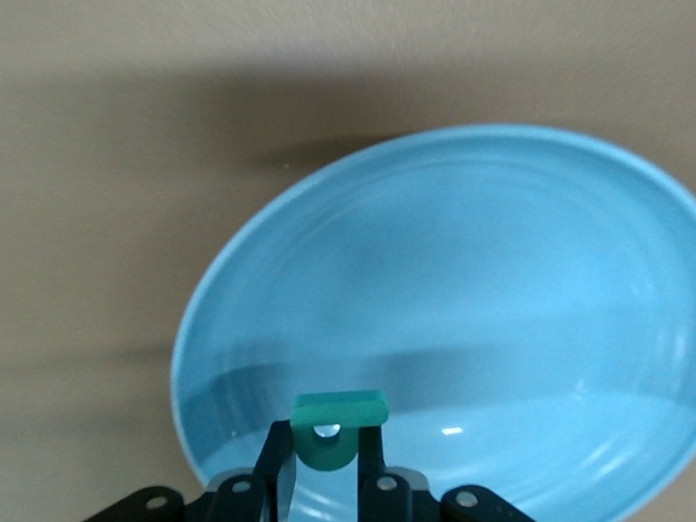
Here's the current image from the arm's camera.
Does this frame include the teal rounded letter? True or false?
true
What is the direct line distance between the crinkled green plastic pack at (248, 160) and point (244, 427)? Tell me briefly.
This photo doesn't show any crinkled green plastic pack.
